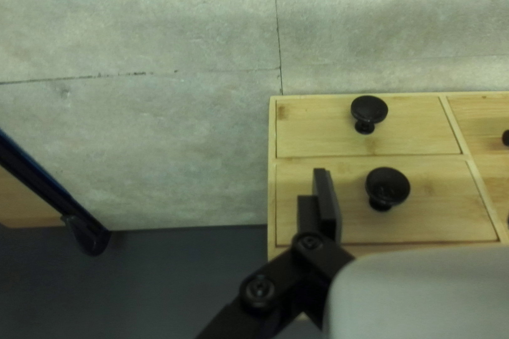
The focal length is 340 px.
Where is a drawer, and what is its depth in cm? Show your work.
Position in the image: (316, 133)
Edges: (275, 127), (449, 123)
Apparent size = sqrt((449 - 275)**2 + (127 - 123)**2) = 174 px
Real size ~ 15.6 cm
Distance = focal length * real size / apparent size = 340 * 15.6 / 174 = 30.5 cm
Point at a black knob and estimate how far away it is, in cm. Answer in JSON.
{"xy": [368, 106], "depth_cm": 28.0}
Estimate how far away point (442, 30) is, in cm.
27.7
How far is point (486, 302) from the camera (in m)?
0.068
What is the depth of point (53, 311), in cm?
53.2
